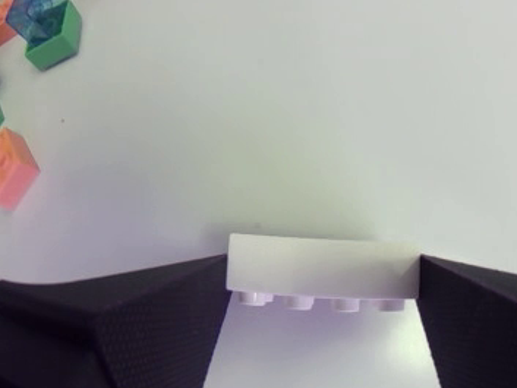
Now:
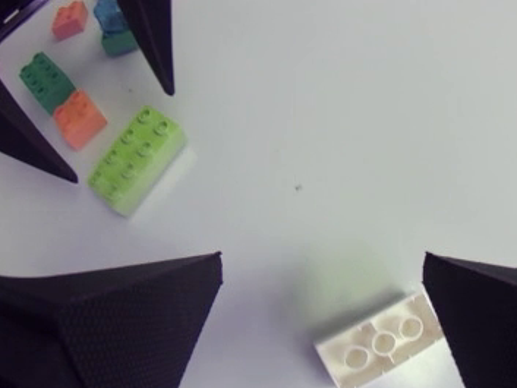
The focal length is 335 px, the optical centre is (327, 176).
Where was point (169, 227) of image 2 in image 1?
hidden
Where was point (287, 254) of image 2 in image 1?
[274, 369]
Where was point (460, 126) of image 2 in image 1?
[514, 168]
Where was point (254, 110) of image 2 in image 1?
[220, 154]
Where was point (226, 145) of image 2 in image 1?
[182, 212]
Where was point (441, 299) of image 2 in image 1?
on the gripper
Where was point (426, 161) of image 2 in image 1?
[468, 228]
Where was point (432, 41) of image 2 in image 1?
[478, 33]
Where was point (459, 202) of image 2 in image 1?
hidden
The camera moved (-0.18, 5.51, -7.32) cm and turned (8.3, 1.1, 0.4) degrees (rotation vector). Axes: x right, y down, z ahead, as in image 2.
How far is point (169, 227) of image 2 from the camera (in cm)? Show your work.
In image 1: hidden, so can't triangulate
Estimated depth ≈ 17.9 cm
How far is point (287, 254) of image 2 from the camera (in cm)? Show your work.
In image 1: (274, 369)
Lens distortion: too large to triangulate
Estimated depth ≈ 18.3 cm
